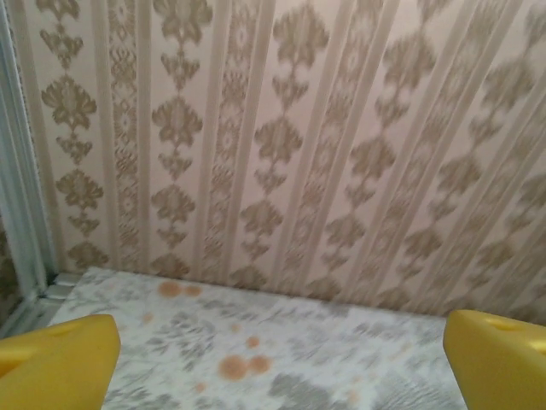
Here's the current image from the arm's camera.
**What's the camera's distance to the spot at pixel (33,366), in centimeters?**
6.5 cm

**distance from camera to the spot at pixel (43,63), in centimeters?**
41.4 cm

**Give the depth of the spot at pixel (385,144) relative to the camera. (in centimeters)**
47.7 cm

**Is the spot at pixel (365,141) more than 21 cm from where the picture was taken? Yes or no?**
yes

